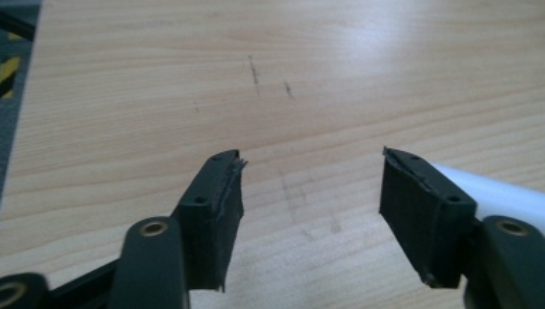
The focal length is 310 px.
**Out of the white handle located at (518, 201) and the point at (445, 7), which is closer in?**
That would be the white handle located at (518, 201).

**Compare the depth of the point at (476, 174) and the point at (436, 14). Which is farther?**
The farther one is the point at (436, 14).

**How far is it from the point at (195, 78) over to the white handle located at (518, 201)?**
0.210 m or so.

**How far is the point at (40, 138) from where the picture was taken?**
0.183 m or so.

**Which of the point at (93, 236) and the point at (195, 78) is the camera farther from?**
The point at (195, 78), it's more distant.

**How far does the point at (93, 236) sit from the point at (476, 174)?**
About 0.220 m, straight-line.

